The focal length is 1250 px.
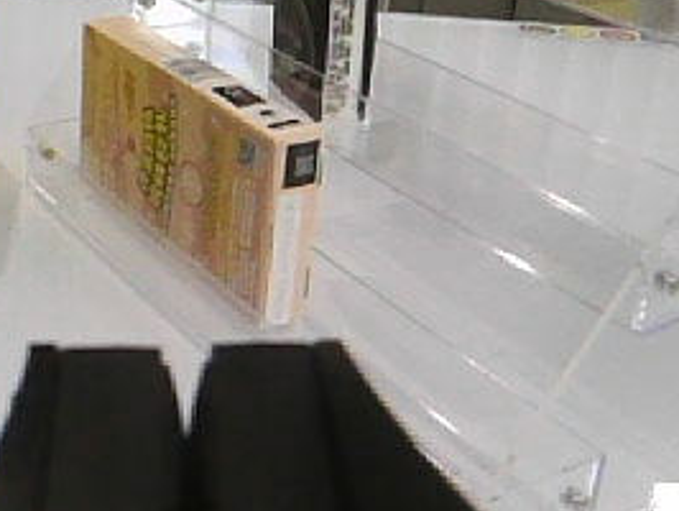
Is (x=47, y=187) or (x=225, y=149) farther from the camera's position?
(x=47, y=187)

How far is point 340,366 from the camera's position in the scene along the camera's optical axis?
0.110 m

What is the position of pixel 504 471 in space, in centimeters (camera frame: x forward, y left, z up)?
(45.4, -5.4, -7.2)

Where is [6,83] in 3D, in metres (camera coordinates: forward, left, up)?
(0.717, 0.195, 0.100)

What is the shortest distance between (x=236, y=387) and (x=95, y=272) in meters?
0.443

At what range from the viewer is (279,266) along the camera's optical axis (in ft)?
1.616

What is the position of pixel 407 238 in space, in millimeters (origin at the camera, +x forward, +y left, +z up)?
(598, -31, 8)

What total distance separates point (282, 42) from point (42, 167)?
0.473ft

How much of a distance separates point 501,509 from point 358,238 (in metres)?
0.189

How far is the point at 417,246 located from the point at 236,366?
1.601 feet

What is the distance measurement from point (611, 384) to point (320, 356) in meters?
0.418

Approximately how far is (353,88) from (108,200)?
0.453 ft

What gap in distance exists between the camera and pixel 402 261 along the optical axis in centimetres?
57.7

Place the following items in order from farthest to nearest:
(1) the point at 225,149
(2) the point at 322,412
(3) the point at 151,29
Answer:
(3) the point at 151,29, (1) the point at 225,149, (2) the point at 322,412

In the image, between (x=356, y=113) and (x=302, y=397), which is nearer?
(x=302, y=397)

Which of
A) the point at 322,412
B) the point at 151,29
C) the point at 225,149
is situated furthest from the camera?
the point at 151,29

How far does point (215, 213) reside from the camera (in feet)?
1.664

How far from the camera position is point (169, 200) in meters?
0.535

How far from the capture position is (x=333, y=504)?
94 mm

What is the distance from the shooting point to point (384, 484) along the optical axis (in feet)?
0.309

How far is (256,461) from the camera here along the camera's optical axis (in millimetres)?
97

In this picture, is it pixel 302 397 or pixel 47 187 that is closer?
pixel 302 397

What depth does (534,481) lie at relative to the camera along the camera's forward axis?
0.452 meters
